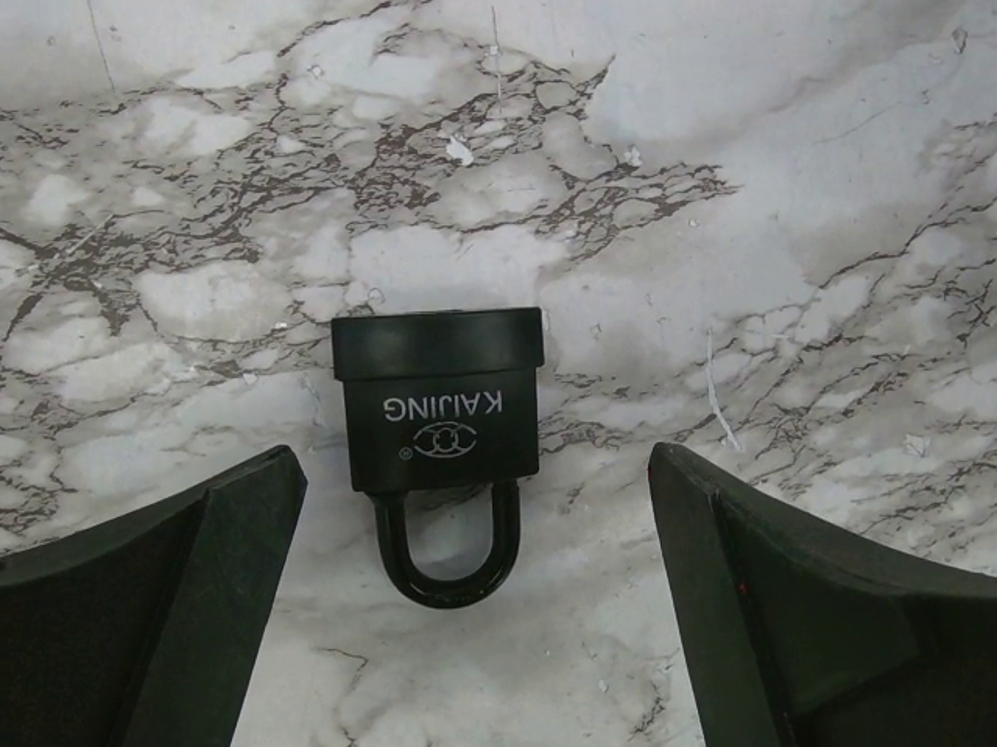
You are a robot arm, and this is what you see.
If the robot finishes with the black padlock located at <441, 382> and moves on to the marble located at <750, 190>, is its sideways motion in the image to the right or left?
right
If this photo were turned upside down, would the marble located at <750, 190> show up to the left or right of the black padlock located at <441, 382>?
left
